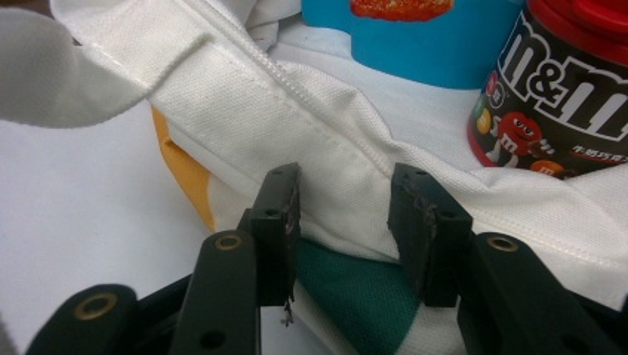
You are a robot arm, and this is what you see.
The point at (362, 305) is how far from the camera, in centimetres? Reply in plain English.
The point at (362, 305) appears at a camera distance of 8.2 cm.
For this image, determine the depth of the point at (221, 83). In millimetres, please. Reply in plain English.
Along the camera's viewing axis, the point at (221, 83) is 94 mm out.
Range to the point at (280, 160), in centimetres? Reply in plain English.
The camera sees the point at (280, 160) at a depth of 9.4 cm.
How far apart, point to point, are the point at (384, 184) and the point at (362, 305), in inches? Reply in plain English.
The Euclidean distance from the point at (384, 184) to the point at (362, 305) measures 1.3 in.
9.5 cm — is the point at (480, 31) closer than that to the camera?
nope
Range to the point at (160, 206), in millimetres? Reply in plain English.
The camera sees the point at (160, 206) at a depth of 132 mm.
